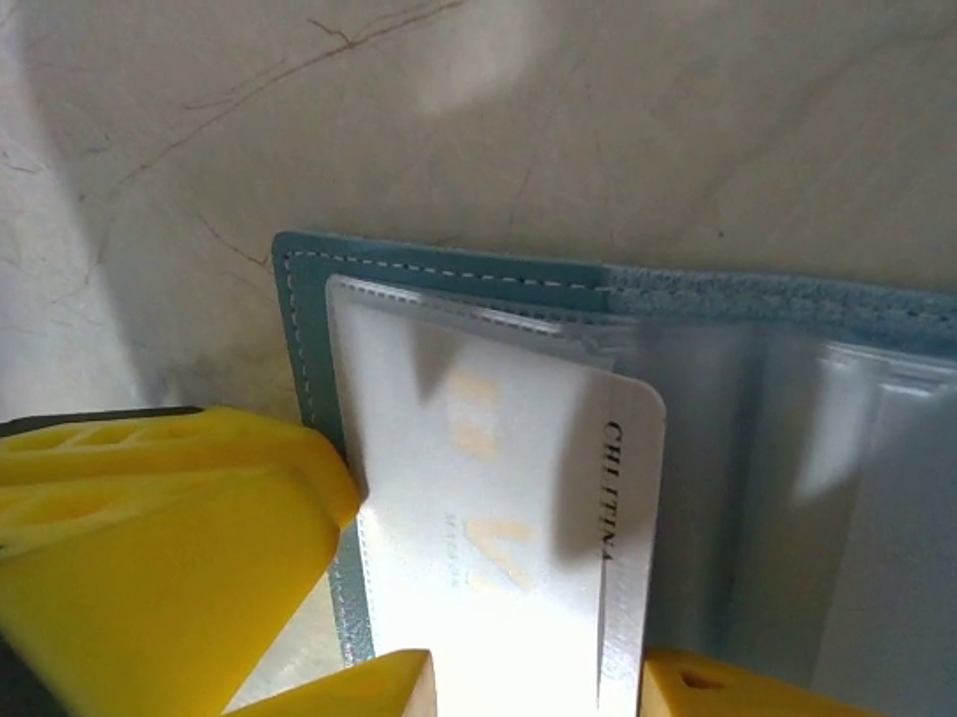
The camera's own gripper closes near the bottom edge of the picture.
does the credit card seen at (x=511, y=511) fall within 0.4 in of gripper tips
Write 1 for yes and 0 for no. 0
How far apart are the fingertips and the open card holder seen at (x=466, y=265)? 56 mm
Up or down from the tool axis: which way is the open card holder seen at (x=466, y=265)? up
